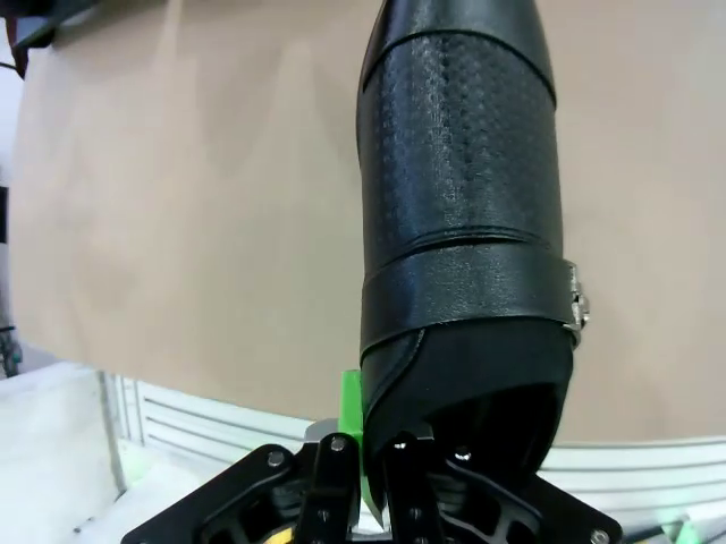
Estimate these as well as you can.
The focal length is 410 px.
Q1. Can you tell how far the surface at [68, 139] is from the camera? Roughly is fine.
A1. 351 mm

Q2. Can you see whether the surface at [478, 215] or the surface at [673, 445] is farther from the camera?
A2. the surface at [673, 445]

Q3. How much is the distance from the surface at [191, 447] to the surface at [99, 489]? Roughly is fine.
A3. 1398 mm

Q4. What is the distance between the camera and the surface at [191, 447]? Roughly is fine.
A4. 511 mm

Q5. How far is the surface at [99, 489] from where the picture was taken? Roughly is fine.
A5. 1349 mm

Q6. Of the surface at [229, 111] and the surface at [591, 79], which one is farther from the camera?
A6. the surface at [229, 111]

